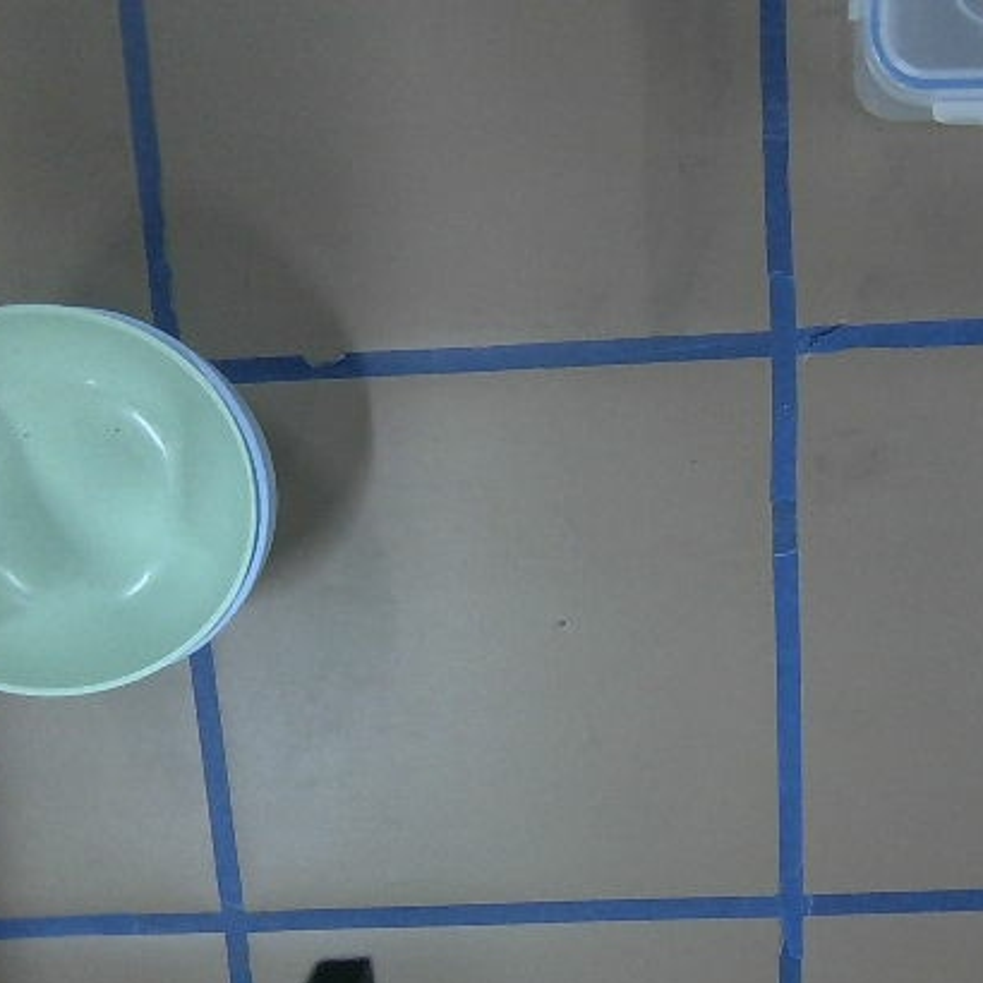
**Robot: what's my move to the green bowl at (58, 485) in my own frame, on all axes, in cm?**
Estimate: 23.5 cm left, 6.2 cm up and 28.4 cm forward.

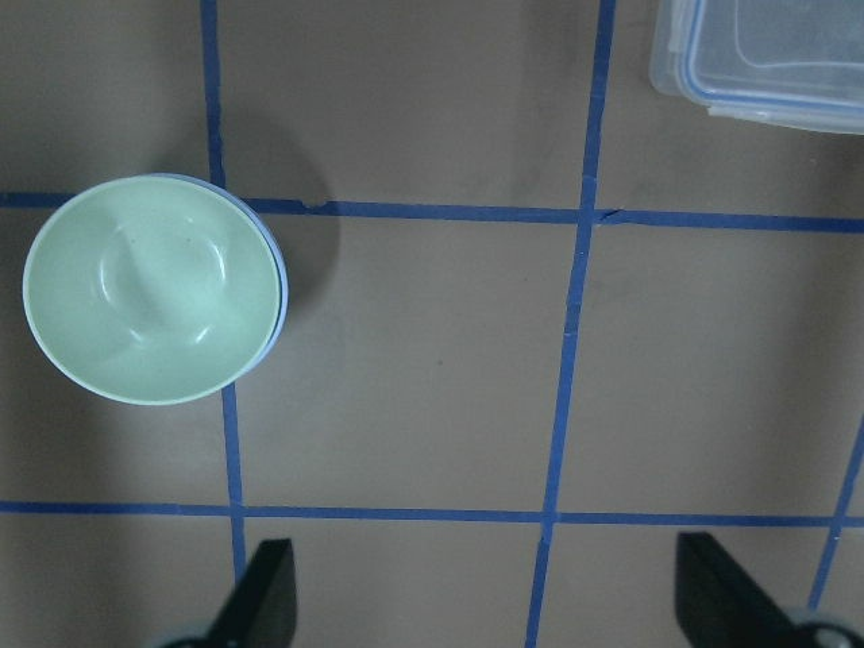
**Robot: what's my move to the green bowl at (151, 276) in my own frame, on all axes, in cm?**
Estimate: 19.7 cm left, 6.1 cm up and 25.7 cm forward.

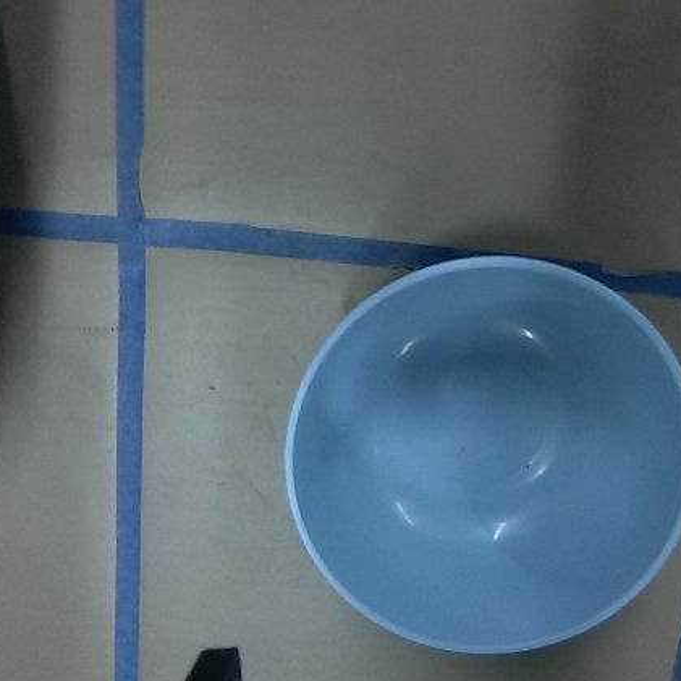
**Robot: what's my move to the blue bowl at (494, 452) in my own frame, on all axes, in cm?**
Estimate: 2.1 cm right, 1.8 cm up and 13.9 cm forward.

